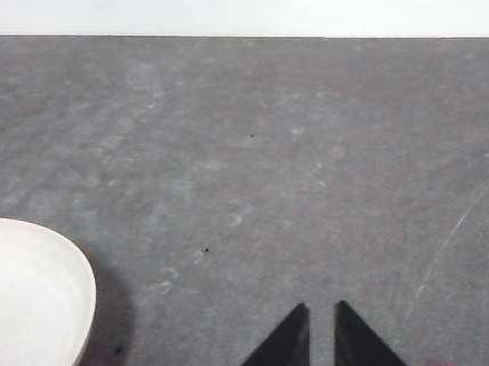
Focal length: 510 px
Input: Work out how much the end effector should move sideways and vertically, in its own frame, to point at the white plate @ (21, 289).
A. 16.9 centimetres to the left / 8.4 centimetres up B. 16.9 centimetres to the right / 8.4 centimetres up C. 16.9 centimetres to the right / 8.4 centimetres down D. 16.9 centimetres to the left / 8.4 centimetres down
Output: D
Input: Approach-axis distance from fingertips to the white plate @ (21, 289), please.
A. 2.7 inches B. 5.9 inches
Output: B
